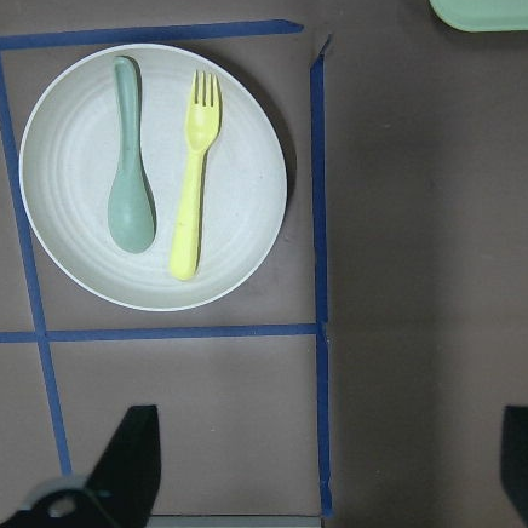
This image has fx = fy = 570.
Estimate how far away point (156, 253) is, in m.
0.46
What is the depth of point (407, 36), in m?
0.41
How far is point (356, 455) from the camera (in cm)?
50.9
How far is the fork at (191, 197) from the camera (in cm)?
44.1
